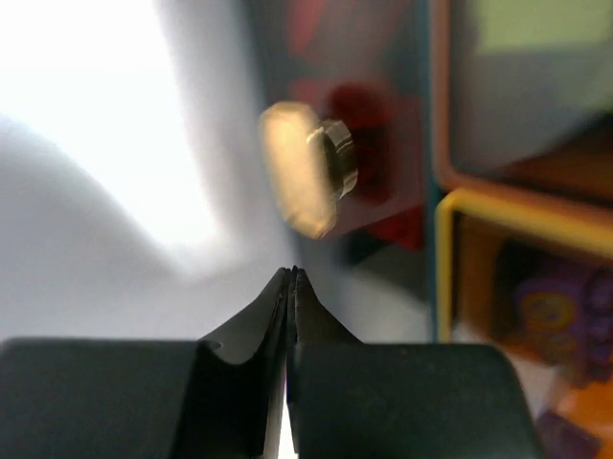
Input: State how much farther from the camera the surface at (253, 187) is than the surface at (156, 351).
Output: It's 11.8 cm farther away.
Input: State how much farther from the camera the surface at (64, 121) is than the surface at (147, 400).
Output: It's 7.8 cm farther away.
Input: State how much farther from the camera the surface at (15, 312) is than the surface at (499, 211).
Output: It's 4.3 cm farther away.
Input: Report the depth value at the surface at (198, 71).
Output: About 12.5 cm from the camera.
